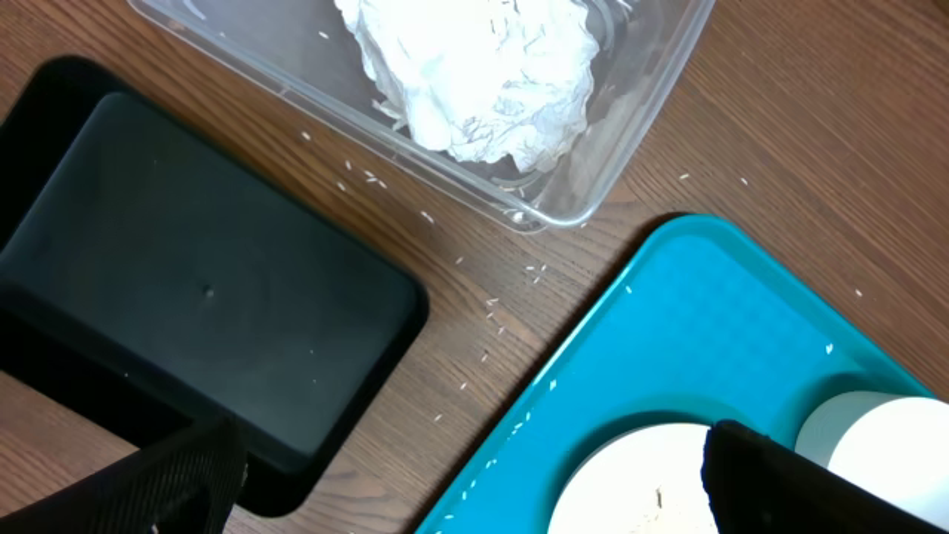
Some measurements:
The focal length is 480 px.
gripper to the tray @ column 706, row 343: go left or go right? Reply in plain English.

In the photo, the tray @ column 706, row 343 is found to the right of the gripper.

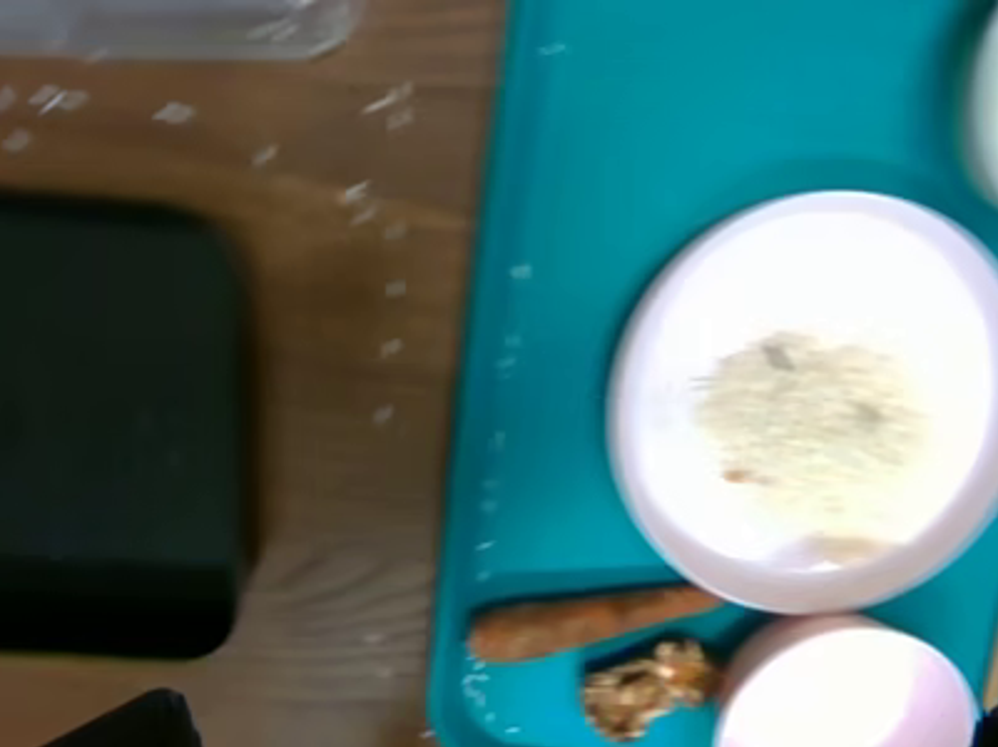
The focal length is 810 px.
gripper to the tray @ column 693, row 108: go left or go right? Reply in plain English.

In the photo, the tray @ column 693, row 108 is found to the right of the gripper.

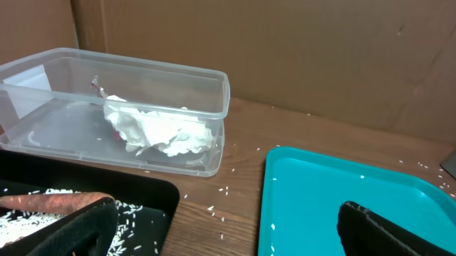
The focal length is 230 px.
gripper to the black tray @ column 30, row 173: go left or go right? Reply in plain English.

In the photo, the black tray @ column 30, row 173 is found to the left of the gripper.

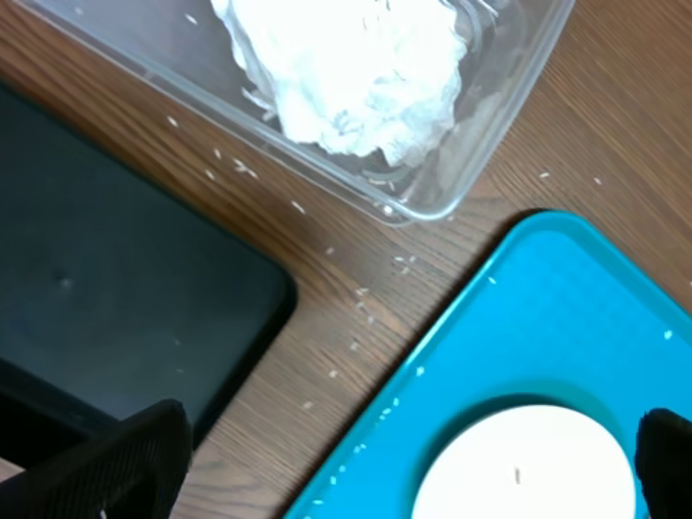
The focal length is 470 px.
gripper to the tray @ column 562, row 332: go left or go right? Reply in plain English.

In the photo, the tray @ column 562, row 332 is found to the right of the gripper.

